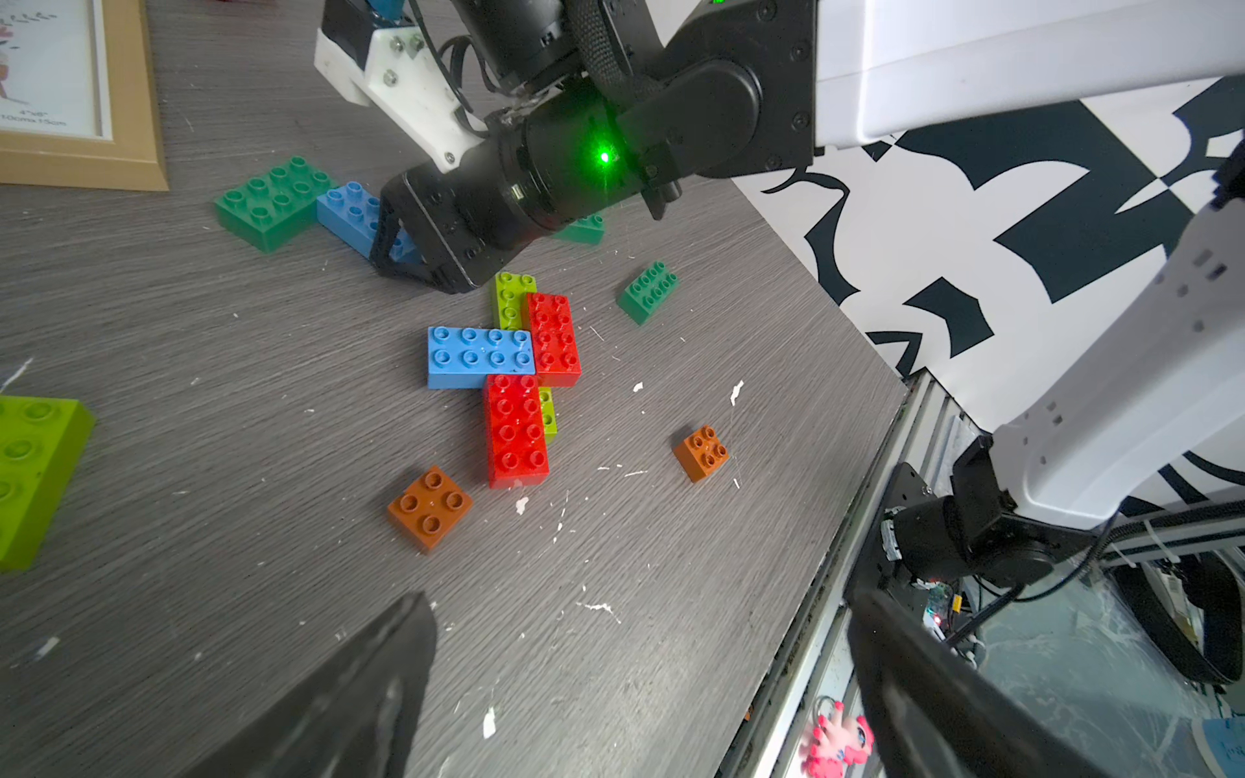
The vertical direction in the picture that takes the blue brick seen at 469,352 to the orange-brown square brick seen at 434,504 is down.
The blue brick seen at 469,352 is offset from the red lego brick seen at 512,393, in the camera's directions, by 2.7 cm left, 2.4 cm up and 0.3 cm back.
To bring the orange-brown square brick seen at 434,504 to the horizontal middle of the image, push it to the right.
